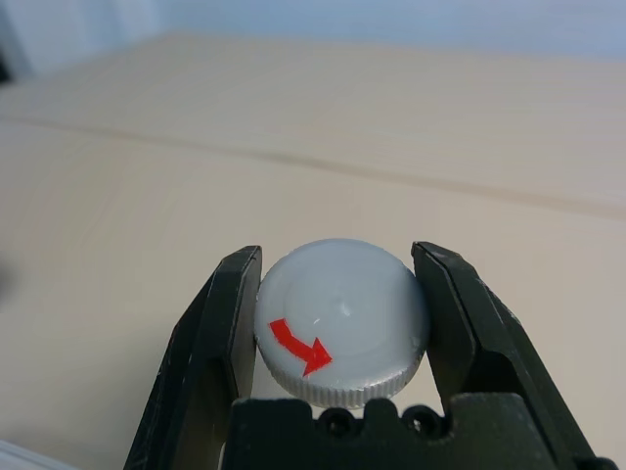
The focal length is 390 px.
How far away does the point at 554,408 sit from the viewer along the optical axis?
6.6 centimetres

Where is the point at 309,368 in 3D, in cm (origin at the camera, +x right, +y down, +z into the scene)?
(0.1, 3.4, 9.8)

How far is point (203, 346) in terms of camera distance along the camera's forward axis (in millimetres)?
81

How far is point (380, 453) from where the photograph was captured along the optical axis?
55 millimetres

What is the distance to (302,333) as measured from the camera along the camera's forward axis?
104mm

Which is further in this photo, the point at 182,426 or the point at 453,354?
the point at 453,354

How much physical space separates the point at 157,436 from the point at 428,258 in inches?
3.10

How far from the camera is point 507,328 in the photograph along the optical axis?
0.270 feet

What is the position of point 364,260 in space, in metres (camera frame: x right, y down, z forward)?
(0.017, 0.008, 0.118)

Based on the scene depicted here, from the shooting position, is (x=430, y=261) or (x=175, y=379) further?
(x=430, y=261)

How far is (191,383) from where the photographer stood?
73 millimetres

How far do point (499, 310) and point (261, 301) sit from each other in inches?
2.45

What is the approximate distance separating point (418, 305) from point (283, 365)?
4.1cm

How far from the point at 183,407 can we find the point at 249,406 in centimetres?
1.4

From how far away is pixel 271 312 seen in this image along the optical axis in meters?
0.109

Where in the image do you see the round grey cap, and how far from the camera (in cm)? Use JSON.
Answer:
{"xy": [342, 333], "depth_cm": 10.3}

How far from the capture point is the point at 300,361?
0.326 ft

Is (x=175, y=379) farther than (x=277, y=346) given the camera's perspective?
No
